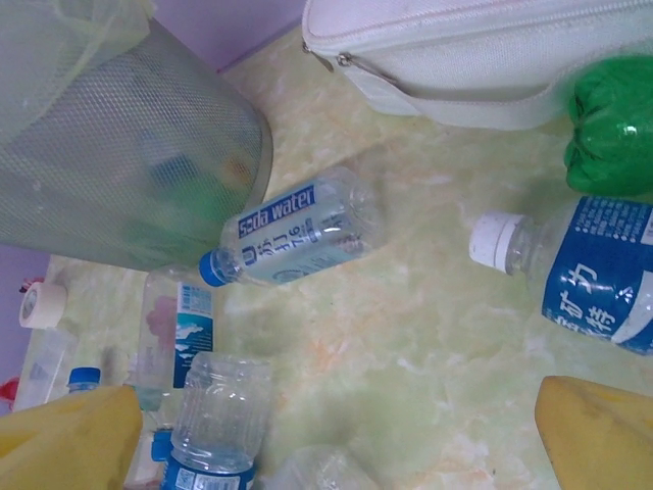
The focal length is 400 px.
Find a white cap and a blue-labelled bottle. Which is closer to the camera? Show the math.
White cap: pixel (493, 232), depth ≈ 20.3 cm
Blue-labelled bottle: pixel (324, 224), depth ≈ 26.2 cm
Compare the depths: 20.3 < 26.2
Closer to the camera: white cap
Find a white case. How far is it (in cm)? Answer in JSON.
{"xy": [472, 63], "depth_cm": 21.9}
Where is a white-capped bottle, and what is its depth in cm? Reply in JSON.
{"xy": [586, 262], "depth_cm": 16.1}
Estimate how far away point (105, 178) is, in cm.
28.0
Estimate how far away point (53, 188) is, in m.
0.265
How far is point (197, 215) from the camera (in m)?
0.346
